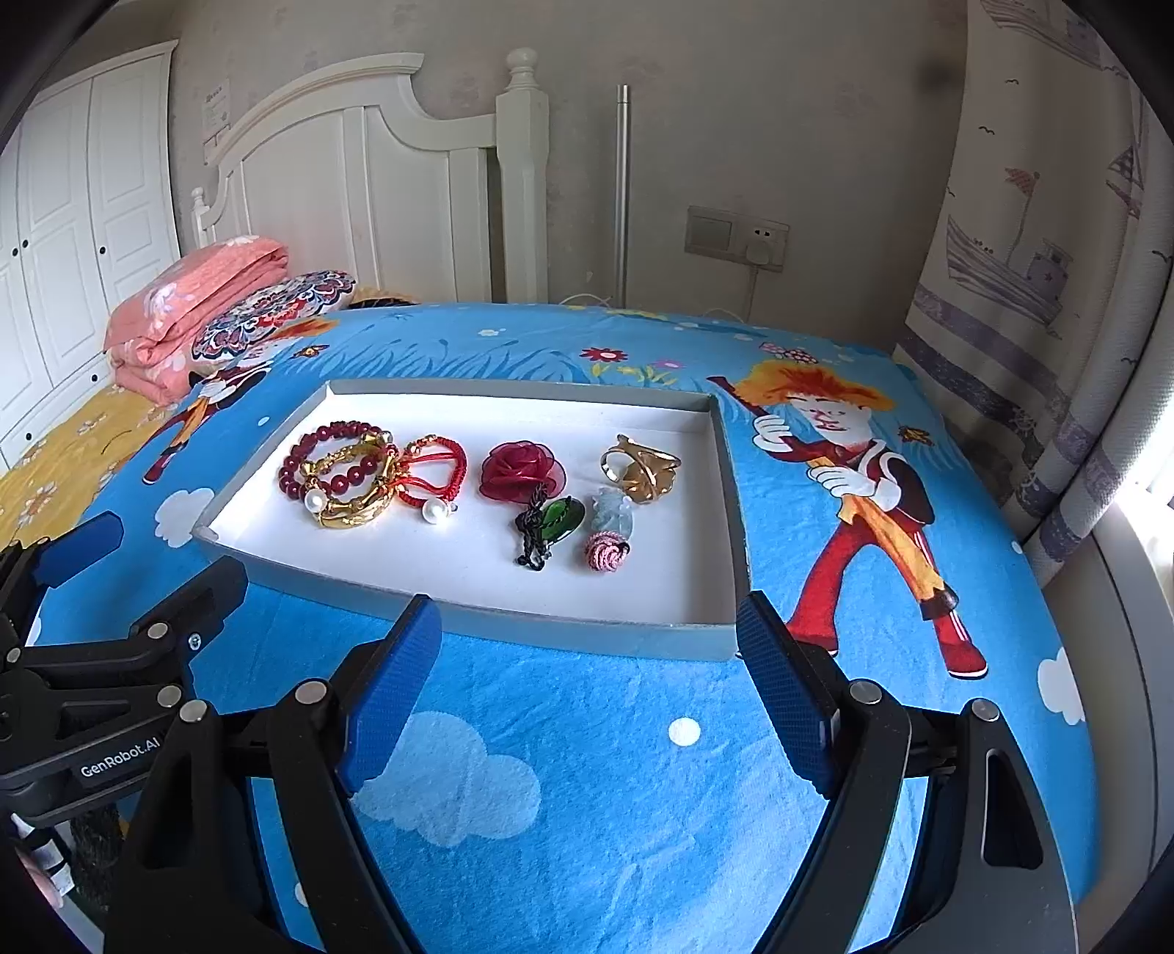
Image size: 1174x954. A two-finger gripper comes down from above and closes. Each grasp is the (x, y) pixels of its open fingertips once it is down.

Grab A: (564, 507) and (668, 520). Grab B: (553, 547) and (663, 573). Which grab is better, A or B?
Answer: B

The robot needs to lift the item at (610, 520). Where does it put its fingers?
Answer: [[566, 538], [647, 569]]

